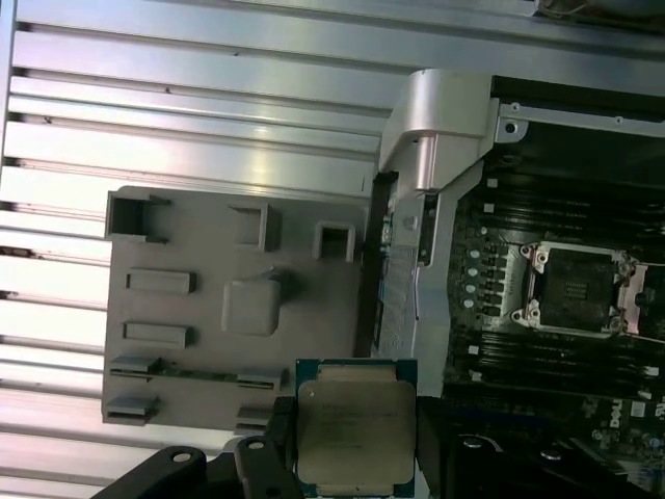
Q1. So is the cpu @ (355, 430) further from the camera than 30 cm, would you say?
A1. no

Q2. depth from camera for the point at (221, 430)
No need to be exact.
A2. 37 cm

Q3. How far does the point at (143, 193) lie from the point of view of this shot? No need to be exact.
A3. 33 cm

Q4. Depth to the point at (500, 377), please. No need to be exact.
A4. 35 cm

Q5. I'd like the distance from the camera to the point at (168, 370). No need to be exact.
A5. 36 cm

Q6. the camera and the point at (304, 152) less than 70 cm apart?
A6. yes

